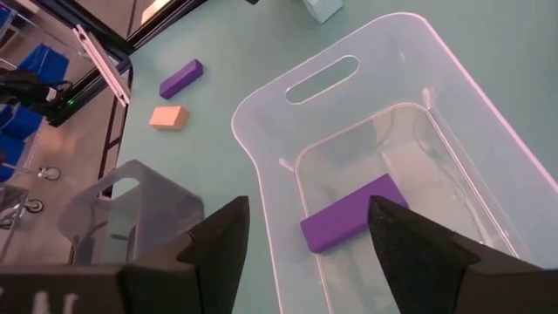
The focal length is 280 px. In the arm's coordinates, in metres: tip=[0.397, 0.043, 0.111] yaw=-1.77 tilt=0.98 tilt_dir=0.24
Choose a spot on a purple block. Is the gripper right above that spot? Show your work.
Purple block: at (357, 212)
Where the gripper would land: (383, 251)
Error right in the image ~ -0.009 m
Error up in the image ~ 0.026 m
Image right, in the arm's axes = (cos(yaw), sin(yaw)) = (cos(-1.77), sin(-1.77)) = (-0.198, -0.980)
Image up, in the arm's axes = (-sin(yaw), cos(yaw)) = (0.980, -0.198)
Move = error right * image right + error up * image up = -0.009 * (-0.198, -0.980) + 0.026 * (0.980, -0.198) = (0.027, 0.004) m
Goal = tip + move = (0.397, 0.043) + (0.027, 0.004) = (0.424, 0.047) m
Distance to move = sqrt(0.027**2 + 0.004**2) = 0.027 m
Lined up (within 0.02 m)? 0.027 >= 0.02, so no
